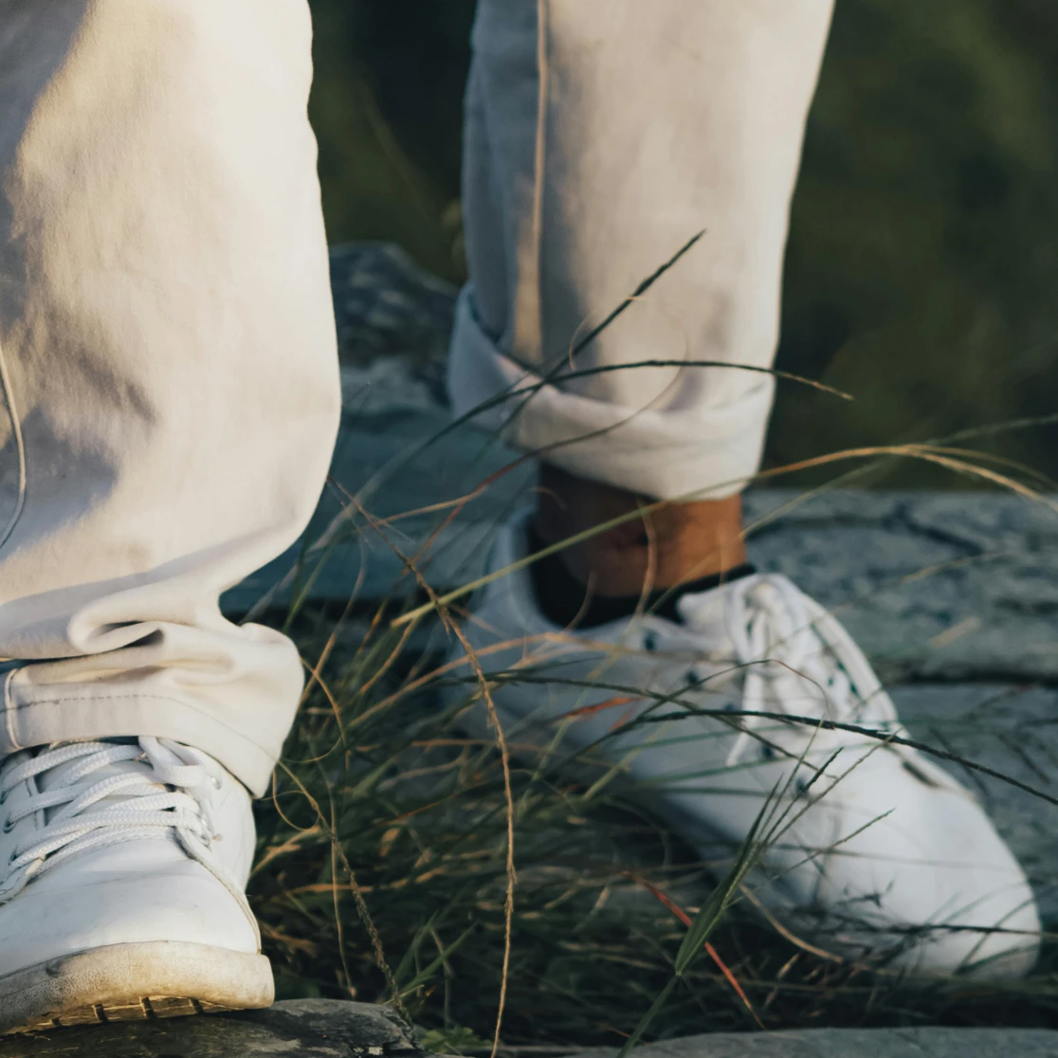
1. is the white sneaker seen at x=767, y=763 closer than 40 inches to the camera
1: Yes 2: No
2
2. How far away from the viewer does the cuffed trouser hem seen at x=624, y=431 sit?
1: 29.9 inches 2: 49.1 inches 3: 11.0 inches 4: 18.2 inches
2
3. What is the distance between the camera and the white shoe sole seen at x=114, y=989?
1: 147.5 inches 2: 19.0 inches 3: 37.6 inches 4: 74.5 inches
3
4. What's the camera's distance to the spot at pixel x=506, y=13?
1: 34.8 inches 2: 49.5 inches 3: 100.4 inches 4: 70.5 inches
2
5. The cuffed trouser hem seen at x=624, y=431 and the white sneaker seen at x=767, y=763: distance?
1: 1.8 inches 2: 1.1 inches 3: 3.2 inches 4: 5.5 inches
4
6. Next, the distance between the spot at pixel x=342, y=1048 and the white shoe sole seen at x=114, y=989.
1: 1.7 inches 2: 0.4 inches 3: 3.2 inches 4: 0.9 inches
3
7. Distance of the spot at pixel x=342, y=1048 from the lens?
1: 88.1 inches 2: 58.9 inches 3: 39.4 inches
3
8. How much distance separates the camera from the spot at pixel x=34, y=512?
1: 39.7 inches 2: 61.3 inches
1
